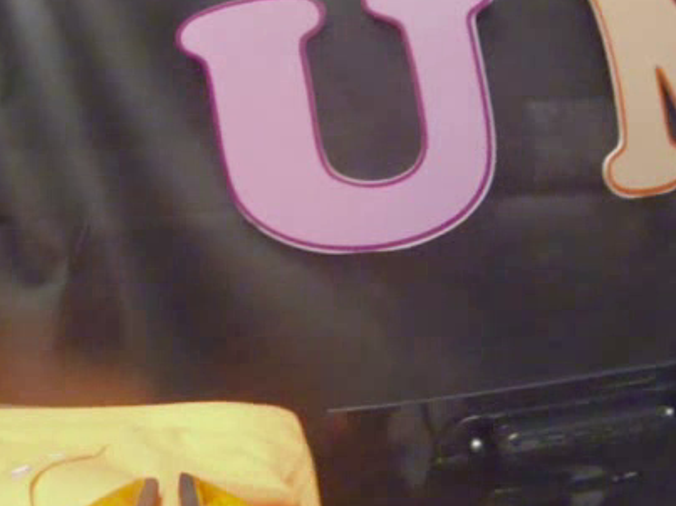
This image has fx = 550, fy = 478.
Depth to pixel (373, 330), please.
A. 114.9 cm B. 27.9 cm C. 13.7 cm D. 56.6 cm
D.

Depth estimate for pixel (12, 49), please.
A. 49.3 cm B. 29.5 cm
A.

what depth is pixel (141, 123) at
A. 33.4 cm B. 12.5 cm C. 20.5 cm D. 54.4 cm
D.

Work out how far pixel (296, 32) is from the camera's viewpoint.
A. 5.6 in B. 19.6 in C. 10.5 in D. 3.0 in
B.

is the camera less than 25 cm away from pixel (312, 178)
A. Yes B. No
B.

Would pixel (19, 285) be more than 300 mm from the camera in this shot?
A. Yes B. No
A.

